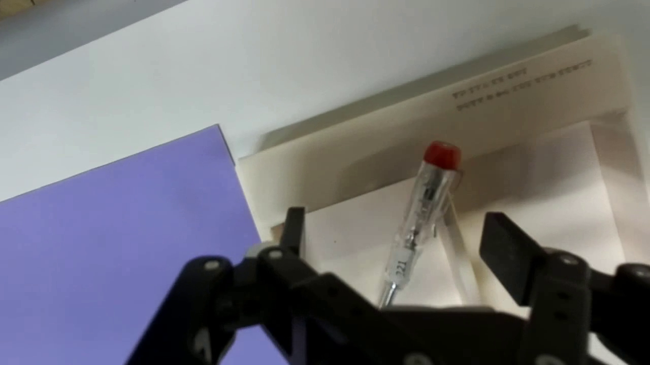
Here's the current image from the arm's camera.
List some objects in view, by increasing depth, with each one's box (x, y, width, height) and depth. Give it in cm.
transparent screwdriver: [378, 141, 83, 167], 15.9 cm
white cardboard box: [237, 35, 413, 280], 19.4 cm
purple box: [0, 126, 286, 239], 21.3 cm

